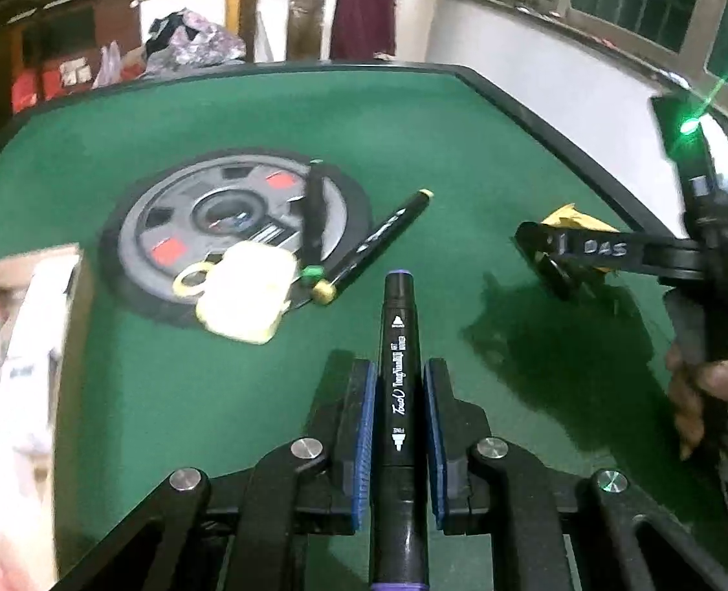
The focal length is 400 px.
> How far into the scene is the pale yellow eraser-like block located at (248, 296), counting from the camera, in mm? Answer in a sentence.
The camera sees the pale yellow eraser-like block located at (248, 296) at a depth of 235 mm.
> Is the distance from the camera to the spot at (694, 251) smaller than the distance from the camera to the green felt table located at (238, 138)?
Yes
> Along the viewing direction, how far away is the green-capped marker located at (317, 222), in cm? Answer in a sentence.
The z-distance from the camera to the green-capped marker located at (317, 222) is 31.6 cm.
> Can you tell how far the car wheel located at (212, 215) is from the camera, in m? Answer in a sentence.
The car wheel located at (212, 215) sits 0.317 m from the camera.
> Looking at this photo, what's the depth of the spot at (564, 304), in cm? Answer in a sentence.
The distance between the lens and the spot at (564, 304) is 28.0 cm.
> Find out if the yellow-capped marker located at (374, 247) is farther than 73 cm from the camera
No
